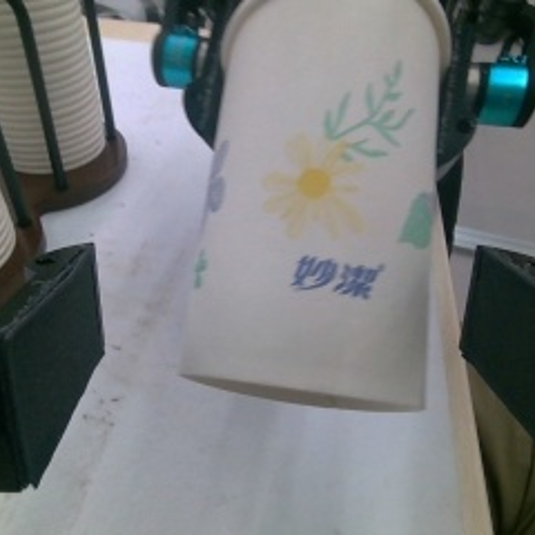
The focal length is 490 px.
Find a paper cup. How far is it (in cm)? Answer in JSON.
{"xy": [308, 302], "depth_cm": 9.1}
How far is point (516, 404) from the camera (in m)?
0.087
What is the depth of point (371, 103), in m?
0.096
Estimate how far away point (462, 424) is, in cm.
20.8
